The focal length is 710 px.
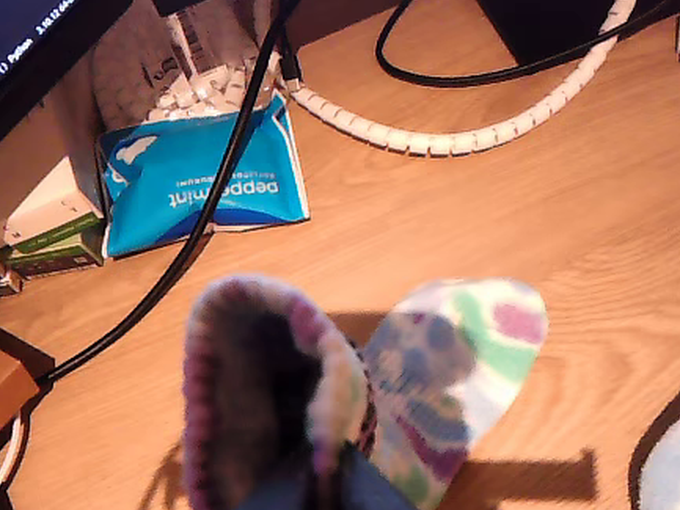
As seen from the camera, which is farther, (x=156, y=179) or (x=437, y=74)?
(x=437, y=74)

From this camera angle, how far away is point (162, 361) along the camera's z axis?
0.377 meters

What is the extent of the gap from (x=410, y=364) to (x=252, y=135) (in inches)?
6.23

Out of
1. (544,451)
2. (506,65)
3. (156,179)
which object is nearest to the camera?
(544,451)

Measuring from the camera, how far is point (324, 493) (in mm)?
107

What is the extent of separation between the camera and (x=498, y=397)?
0.343 m

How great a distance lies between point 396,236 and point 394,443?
0.118 m

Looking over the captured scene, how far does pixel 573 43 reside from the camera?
1.381 feet

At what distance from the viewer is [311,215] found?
0.406 metres

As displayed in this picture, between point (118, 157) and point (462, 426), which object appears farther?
point (118, 157)

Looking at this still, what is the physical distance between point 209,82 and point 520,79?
18.2 centimetres

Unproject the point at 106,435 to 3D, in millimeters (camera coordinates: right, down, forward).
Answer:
(-123, 95, 362)

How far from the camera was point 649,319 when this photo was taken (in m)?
0.355

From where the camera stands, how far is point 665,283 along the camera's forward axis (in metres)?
0.362

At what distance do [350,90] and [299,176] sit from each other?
0.072 metres

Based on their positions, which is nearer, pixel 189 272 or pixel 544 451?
pixel 544 451

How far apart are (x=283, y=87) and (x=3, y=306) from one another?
0.210 meters

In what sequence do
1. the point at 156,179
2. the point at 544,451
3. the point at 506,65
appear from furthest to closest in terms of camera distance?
the point at 506,65 → the point at 156,179 → the point at 544,451

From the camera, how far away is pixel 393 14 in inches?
18.00

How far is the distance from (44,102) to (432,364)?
24.6cm

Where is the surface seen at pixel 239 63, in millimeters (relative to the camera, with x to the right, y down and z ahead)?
(-61, -116, 440)

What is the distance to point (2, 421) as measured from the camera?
338mm

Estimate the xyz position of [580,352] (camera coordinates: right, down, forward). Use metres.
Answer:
(0.117, 0.048, 0.352)
